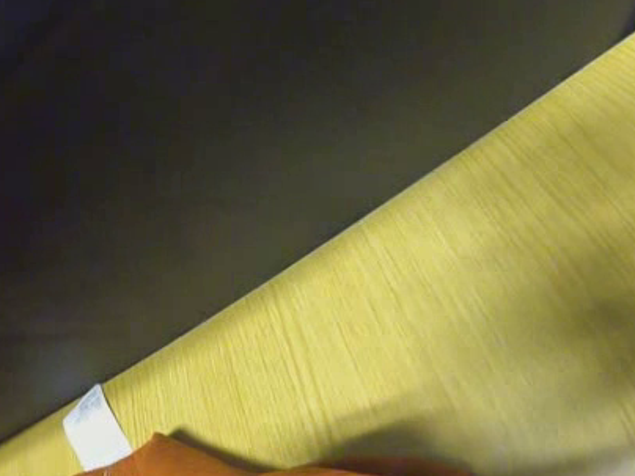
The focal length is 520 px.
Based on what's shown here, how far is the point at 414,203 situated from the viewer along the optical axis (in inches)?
11.55

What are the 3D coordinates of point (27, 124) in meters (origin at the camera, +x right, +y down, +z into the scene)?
(-0.091, -0.044, 0.140)

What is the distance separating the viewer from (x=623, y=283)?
0.682ft

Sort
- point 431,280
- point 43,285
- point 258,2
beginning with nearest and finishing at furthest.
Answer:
point 258,2, point 43,285, point 431,280

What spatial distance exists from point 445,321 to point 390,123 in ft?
0.37

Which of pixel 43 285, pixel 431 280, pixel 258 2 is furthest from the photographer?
pixel 431 280

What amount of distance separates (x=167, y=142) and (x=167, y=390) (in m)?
0.22

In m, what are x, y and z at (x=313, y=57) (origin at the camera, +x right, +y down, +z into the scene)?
(0.001, -0.074, 0.174)

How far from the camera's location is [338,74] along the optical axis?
0.19 m

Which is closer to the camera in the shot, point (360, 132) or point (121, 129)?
point (121, 129)

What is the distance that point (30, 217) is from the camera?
0.567 feet

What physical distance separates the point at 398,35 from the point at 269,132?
2.72 inches

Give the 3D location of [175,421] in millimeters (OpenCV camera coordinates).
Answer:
(-90, 138, 303)

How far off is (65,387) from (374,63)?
1.071ft

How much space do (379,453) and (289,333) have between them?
10.0 cm

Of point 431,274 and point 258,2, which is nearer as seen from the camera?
point 258,2

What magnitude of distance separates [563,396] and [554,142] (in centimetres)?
15.3

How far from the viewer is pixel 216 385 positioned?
11.93 inches

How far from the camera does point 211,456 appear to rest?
273mm

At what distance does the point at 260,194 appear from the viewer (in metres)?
0.23

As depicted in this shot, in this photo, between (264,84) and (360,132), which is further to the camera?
(360,132)

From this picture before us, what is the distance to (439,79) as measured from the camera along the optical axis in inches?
8.59

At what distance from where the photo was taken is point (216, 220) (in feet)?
0.77
